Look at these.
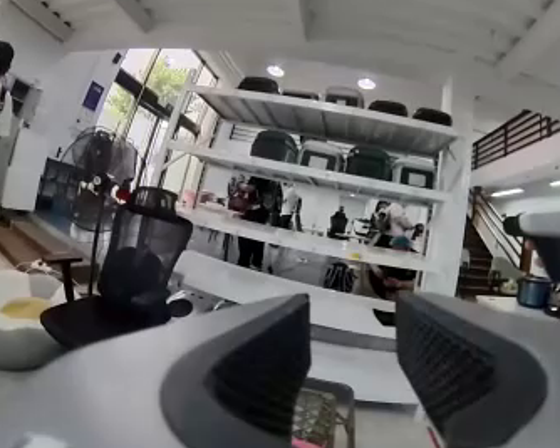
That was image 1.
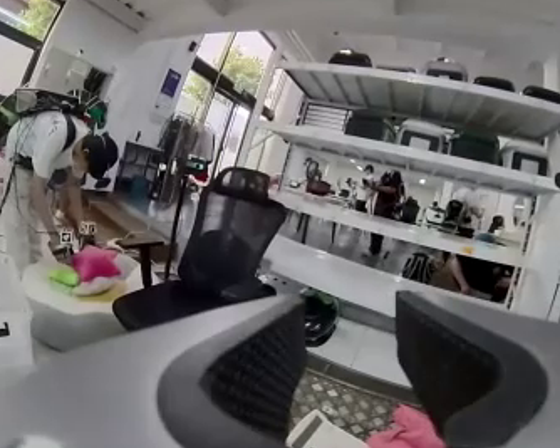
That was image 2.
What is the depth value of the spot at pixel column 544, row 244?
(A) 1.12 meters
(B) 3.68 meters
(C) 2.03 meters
(A)

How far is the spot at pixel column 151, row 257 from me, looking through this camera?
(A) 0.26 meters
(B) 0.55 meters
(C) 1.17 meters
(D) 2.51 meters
(D)

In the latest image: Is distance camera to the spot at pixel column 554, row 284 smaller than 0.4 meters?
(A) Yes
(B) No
(B)

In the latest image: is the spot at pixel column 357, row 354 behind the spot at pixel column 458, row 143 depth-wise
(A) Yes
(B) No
(A)

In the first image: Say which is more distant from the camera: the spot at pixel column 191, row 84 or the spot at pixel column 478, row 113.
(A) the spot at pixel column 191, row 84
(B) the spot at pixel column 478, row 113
(B)

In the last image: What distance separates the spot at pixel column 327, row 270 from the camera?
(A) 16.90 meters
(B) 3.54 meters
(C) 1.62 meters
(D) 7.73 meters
(C)

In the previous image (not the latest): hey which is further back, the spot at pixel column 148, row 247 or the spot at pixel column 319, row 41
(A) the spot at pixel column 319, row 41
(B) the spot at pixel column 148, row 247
(A)

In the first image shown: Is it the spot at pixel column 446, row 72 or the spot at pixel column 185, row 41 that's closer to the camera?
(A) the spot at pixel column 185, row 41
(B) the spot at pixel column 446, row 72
(B)

